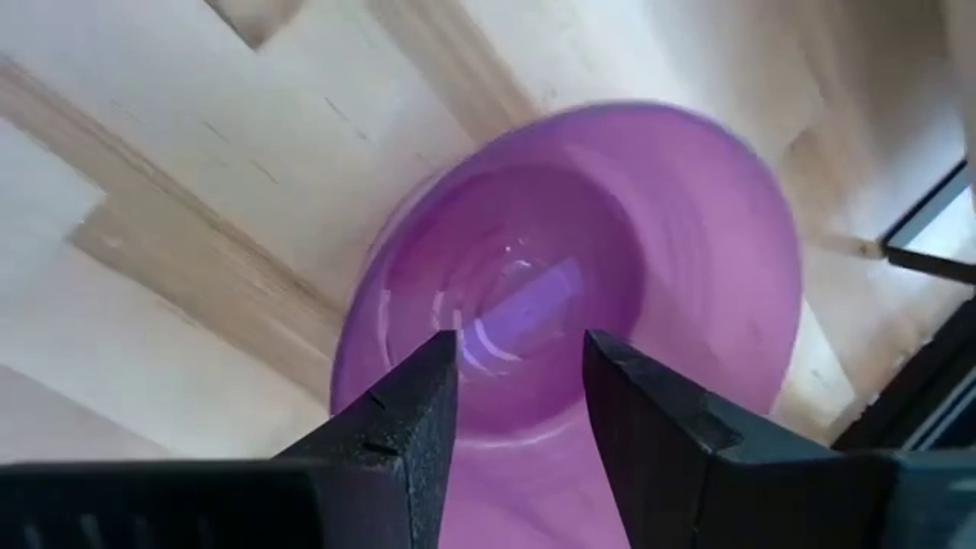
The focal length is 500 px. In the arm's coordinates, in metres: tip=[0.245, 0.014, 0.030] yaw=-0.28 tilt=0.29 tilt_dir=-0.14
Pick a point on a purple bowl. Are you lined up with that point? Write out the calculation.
Purple bowl: pixel (607, 226)
Spot straight below the gripper: (478, 292)
Offset right in the picture ≈ 0.044 m
Offset up in the picture ≈ 0.017 m
Picture right, in the arm's axes = (cos(yaw), sin(yaw)) = (cos(-0.28), sin(-0.28)) = (0.961, -0.276)
Picture up, in the arm's axes = (-sin(yaw), cos(yaw)) = (0.276, 0.961)
Move = offset right * picture right + offset up * picture up = 0.044 * (0.961, -0.276) + 0.017 * (0.276, 0.961) = (0.047, 0.004) m
Target = tip + move = (0.245, 0.014) + (0.047, 0.004) = (0.292, 0.018) m
Length of the move = sqrt(0.047^2 + 0.004^2) = 0.047 m
Lined up (within 0.02 m)? 0.047 >= 0.02, so no
